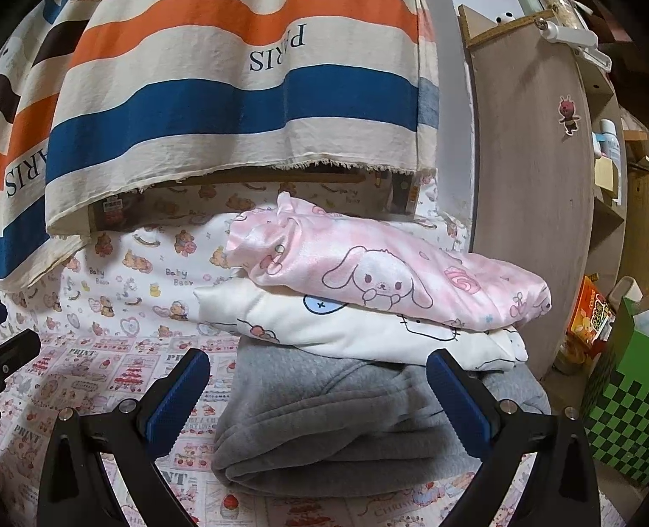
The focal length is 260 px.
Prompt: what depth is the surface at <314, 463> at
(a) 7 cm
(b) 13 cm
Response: b

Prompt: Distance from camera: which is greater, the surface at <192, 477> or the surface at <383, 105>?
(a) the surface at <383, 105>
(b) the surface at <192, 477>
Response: a

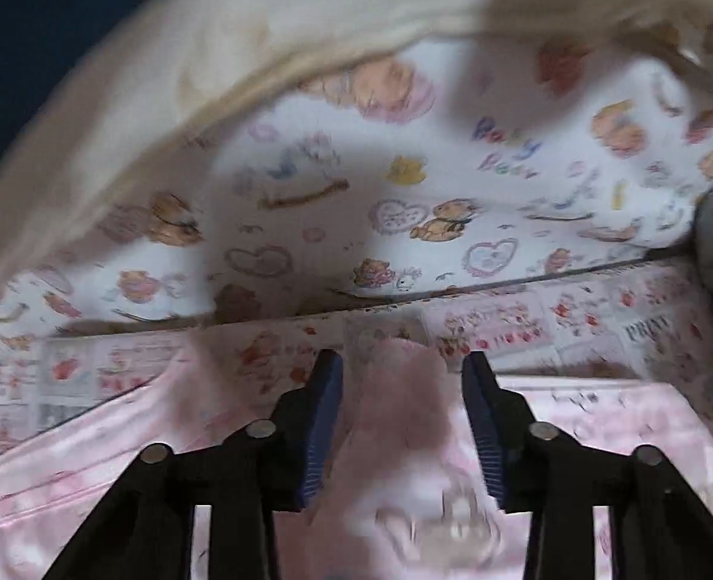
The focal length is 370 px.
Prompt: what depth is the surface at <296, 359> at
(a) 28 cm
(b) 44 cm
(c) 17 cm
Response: c

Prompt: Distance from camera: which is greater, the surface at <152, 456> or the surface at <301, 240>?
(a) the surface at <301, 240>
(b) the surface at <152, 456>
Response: a

